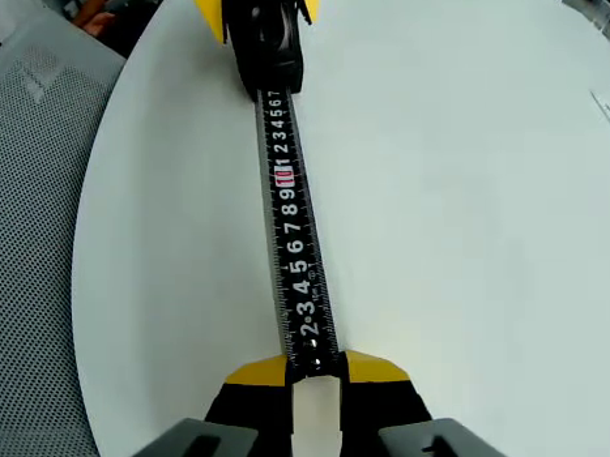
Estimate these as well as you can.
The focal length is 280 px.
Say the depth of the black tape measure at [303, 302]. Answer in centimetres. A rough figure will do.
around 12cm
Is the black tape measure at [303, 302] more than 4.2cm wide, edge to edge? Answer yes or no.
no
